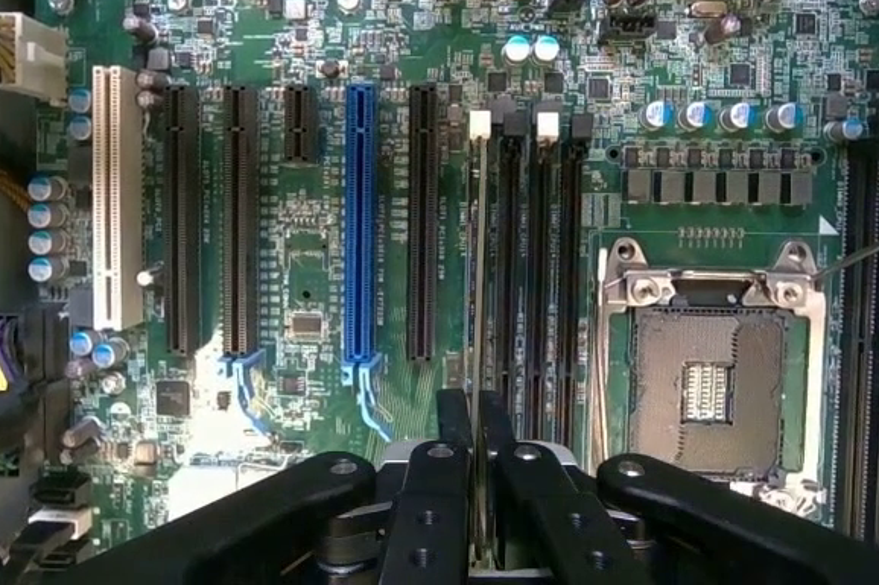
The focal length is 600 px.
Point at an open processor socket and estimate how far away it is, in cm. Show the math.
Position in the image: (709, 388)
Edge pixels: (590, 373), (823, 378)
Size in pixels = √((823 - 590)² + (378 - 373)²) = 233 px
True size ≈ 7.7 cm
Distance from the camera = focal length × true size / size in pixels = 600 × 7.7 / 233 = 19.8 cm
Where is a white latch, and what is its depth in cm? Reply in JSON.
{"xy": [479, 125], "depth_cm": 18.1}
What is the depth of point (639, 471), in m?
0.101
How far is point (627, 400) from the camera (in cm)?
20.0
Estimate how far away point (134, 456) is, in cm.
21.0
